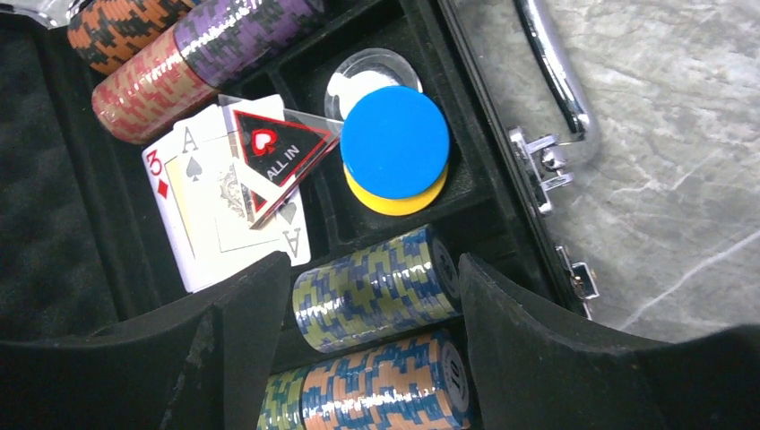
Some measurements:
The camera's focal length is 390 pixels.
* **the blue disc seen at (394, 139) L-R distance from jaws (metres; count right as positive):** 0.009
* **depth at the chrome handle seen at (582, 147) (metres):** 0.161
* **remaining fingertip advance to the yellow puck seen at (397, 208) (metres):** 0.037
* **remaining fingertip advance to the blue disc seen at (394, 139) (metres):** 0.053
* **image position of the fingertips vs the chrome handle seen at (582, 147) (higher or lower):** lower
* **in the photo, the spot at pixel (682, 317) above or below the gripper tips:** below
